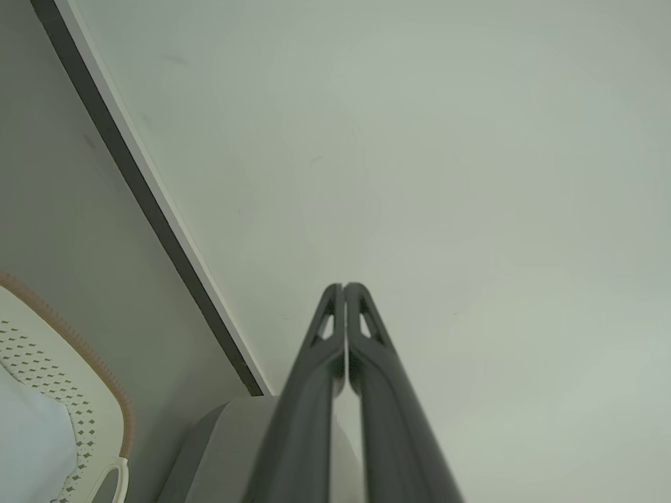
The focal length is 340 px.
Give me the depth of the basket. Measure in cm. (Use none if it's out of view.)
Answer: 35.7
